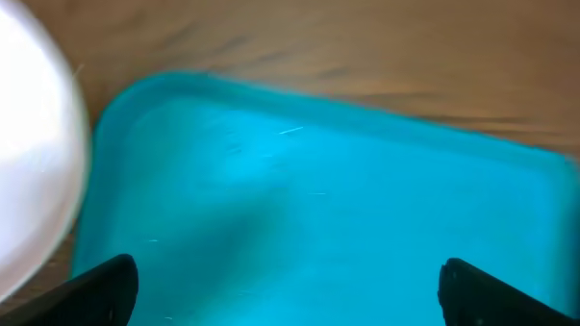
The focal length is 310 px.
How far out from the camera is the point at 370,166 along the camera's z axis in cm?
24.9

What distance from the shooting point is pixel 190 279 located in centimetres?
20.4

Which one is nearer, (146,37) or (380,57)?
(146,37)

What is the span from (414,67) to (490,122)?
9.8cm

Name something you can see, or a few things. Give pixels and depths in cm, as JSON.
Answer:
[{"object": "white plate", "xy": [18, 151], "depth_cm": 17.1}, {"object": "turquoise tray", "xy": [316, 199], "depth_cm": 23.3}, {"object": "wooden table", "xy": [384, 45], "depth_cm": 25.2}]

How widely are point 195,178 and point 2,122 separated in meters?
0.107

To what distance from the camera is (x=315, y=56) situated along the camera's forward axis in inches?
9.15

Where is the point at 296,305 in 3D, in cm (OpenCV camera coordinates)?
(0.5, 10.4, 22.8)

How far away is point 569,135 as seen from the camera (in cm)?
32.9

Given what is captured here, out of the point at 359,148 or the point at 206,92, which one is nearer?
the point at 206,92

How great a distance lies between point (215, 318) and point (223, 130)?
0.127m

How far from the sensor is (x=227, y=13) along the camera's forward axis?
211mm

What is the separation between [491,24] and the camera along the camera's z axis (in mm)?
290

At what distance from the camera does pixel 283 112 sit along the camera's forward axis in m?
0.221

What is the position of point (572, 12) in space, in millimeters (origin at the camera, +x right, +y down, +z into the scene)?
(299, -160, 327)

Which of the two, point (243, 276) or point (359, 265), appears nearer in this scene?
point (243, 276)

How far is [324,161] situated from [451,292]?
0.500ft

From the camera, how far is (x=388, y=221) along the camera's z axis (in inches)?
10.02
